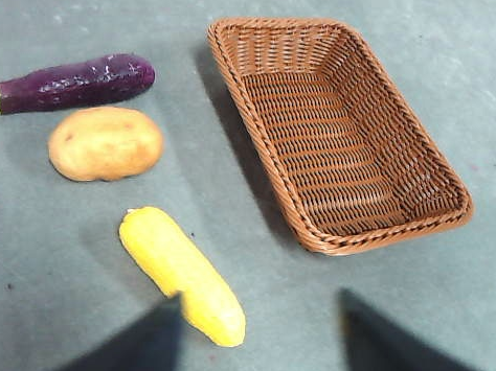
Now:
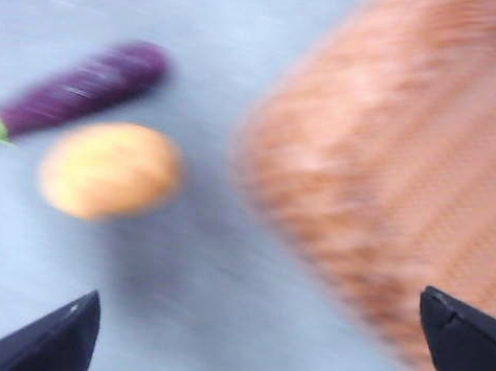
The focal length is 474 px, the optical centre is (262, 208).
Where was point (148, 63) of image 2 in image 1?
[140, 70]
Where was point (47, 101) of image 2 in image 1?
[52, 86]
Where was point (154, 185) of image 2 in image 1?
[152, 157]
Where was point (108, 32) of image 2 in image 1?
[96, 47]
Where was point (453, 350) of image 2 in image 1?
on the gripper
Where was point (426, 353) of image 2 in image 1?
on the gripper
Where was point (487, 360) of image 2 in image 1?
on the gripper
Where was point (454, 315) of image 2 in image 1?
on the gripper
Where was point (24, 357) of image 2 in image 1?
on the gripper
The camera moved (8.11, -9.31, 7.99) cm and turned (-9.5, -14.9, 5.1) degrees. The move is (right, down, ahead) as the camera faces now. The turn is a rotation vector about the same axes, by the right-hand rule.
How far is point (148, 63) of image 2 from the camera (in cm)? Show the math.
In image 1: (140, 70)
Lens distortion: small
With the camera's turn undone = (140, 70) rotated by (9.5, 14.9, -5.1) degrees = (247, -7)
Parallax in x = 247 - 148 = 99 px
Pixels from centre = 247 - 262 = -15 px
Depth = (focal length * move right - pixels from centre * move ahead) / parallax = (474 * 8.11 - (-15) * 7.99) / 99 = (3844.14 - (-119.85)) / 99 = 3963.99 / 99 = 40.0 cm
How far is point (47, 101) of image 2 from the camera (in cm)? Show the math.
In image 1: (52, 86)
Lens distortion: small
With the camera's turn undone = (52, 86) rotated by (9.5, 14.9, -5.1) degrees = (167, 25)
Parallax in x = 167 - 47 = 120 px
Pixels from centre = 167 - 262 = -95 px
Depth = (focal length * move right - pixels from centre * move ahead) / parallax = (474 * 8.11 - (-95) * 7.99) / 120 = (3844.14 - (-759.05)) / 120 = 4603.19 / 120 = 38.4 cm
